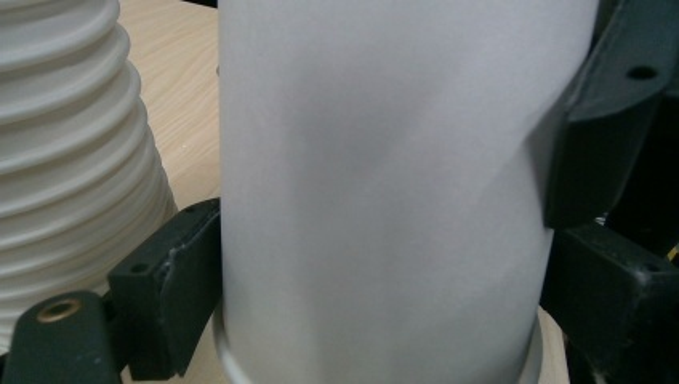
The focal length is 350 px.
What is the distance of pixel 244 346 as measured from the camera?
0.256ft

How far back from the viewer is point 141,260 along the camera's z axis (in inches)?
2.63

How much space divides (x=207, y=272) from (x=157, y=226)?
0.263ft

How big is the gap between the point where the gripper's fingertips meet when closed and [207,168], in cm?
18.5

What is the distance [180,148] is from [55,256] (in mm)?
178

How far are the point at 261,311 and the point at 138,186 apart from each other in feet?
0.284

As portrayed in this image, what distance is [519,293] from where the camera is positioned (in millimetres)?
64

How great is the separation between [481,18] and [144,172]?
0.127m

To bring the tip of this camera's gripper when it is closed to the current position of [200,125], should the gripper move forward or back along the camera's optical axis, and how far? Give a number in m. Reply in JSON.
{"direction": "forward", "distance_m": 0.187}

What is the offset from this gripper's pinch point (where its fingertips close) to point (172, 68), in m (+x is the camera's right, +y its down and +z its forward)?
(-0.190, -0.141, 0.258)

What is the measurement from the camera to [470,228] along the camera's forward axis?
5.5 cm

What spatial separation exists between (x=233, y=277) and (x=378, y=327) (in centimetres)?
3.3

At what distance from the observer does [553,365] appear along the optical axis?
177mm

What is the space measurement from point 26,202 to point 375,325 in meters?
0.101

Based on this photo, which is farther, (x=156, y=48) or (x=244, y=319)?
(x=156, y=48)

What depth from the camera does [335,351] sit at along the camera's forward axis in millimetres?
65

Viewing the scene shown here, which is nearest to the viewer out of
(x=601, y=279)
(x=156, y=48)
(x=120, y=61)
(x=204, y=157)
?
(x=601, y=279)

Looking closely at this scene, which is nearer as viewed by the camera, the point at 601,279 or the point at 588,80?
the point at 588,80

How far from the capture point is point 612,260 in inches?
2.47

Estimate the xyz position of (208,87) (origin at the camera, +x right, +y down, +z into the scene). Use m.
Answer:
(-0.132, -0.106, 0.349)

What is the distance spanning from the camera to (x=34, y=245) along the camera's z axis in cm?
10.5

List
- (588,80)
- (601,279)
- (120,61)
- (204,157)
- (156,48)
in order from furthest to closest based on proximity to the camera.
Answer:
(156,48), (204,157), (120,61), (601,279), (588,80)

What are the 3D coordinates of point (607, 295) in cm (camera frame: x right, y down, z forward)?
(5.0, 1.9, 6.4)

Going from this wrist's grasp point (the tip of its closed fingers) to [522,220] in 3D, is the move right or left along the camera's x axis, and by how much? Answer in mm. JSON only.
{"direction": "right", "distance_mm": 20}

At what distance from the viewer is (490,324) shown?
0.211 feet

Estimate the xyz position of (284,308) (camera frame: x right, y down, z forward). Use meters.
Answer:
(-0.011, 0.022, 0.067)

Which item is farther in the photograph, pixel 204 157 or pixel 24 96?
pixel 204 157
